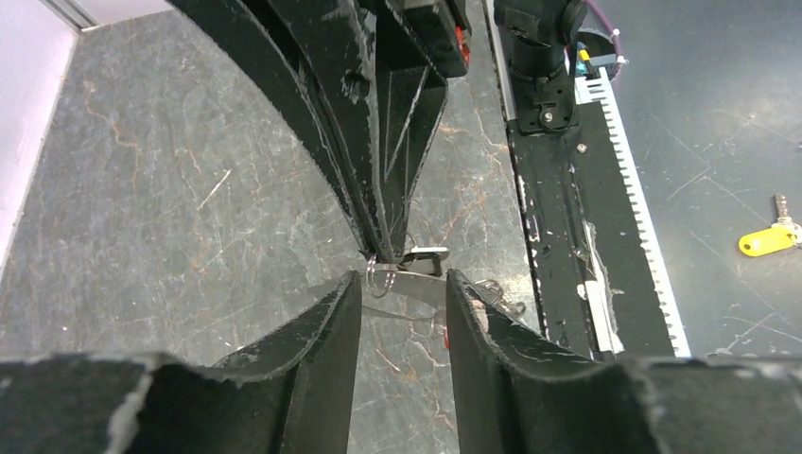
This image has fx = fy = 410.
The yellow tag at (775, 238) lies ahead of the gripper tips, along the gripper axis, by 16 centimeters.
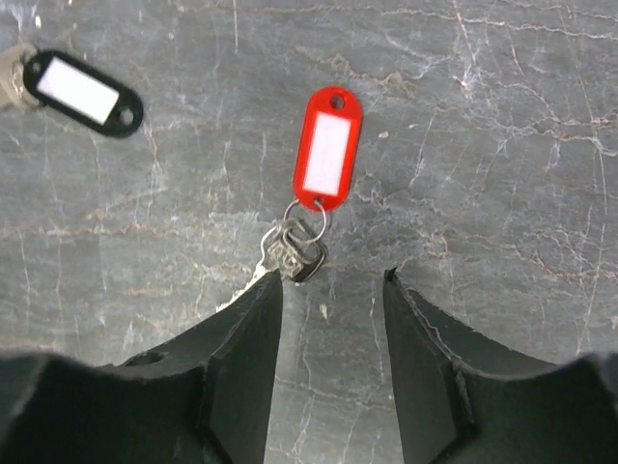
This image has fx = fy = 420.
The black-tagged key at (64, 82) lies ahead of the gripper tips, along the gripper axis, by 7 centimeters.
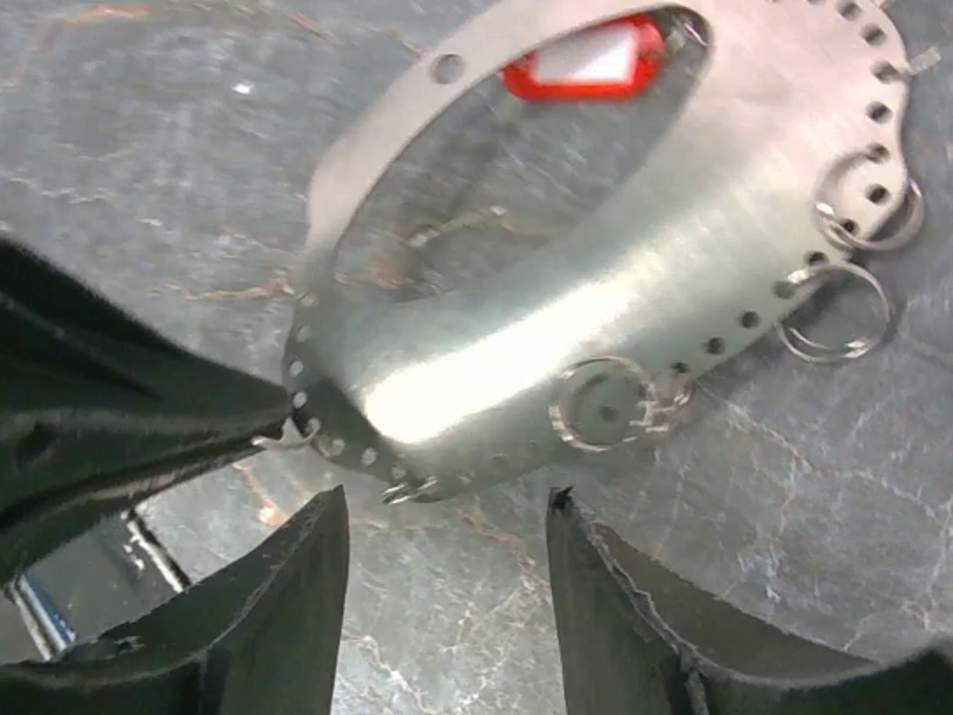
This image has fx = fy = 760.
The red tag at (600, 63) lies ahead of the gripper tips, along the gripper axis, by 13 centimeters.
